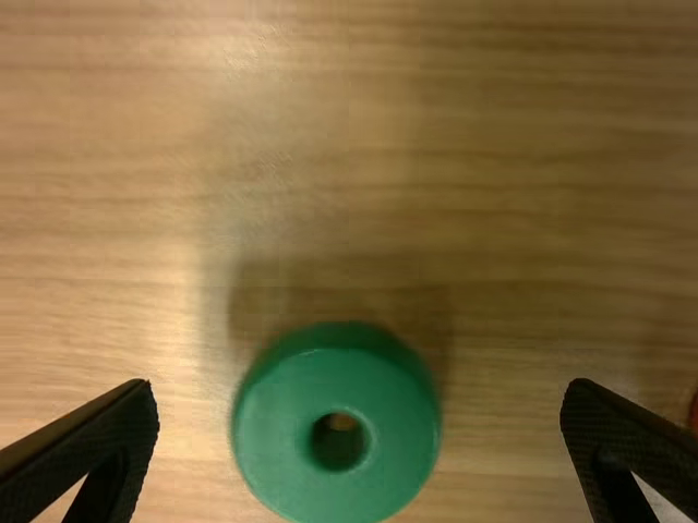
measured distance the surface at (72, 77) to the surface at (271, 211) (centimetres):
6.1
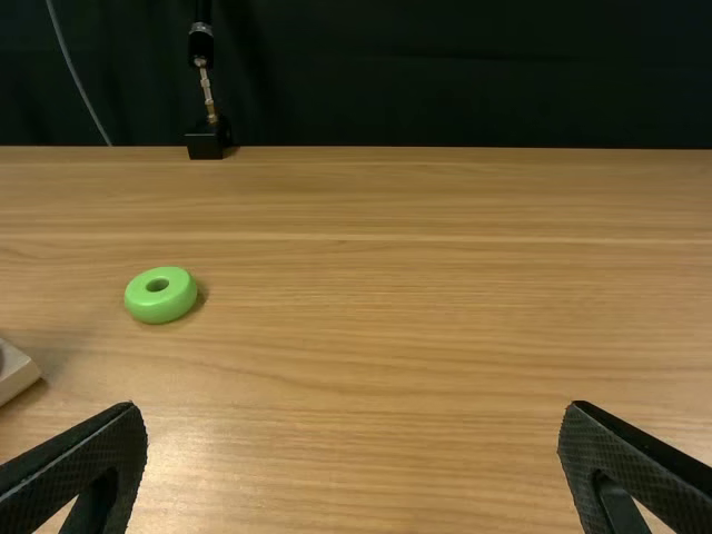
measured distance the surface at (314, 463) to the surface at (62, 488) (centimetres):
18.4
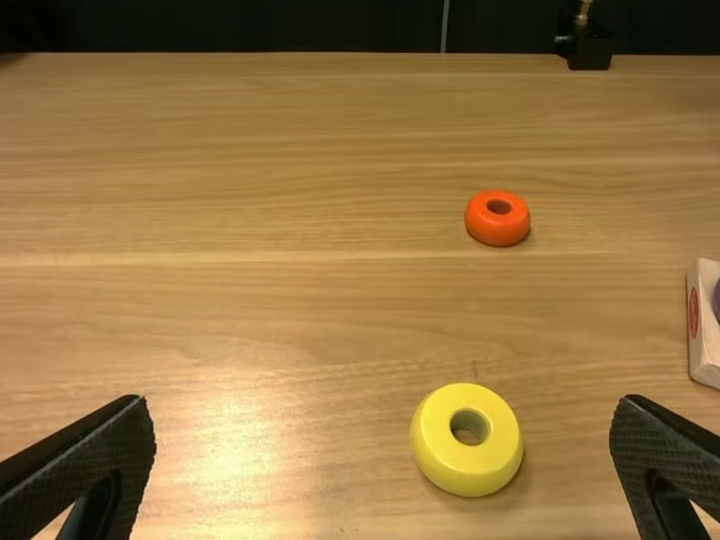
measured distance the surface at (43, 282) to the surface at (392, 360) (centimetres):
21.7
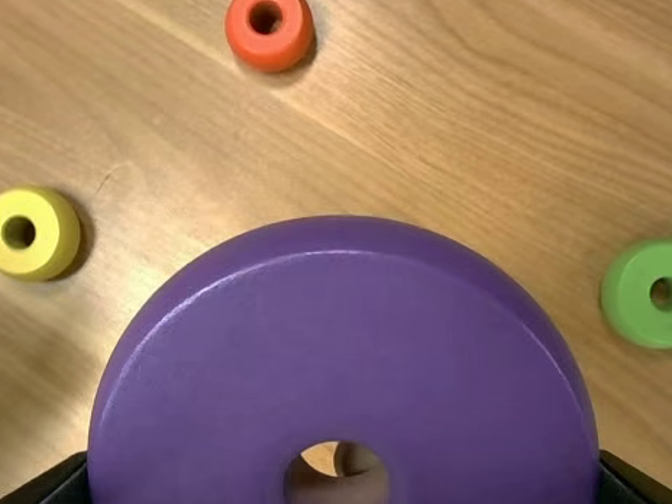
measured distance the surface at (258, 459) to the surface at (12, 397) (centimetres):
27.8
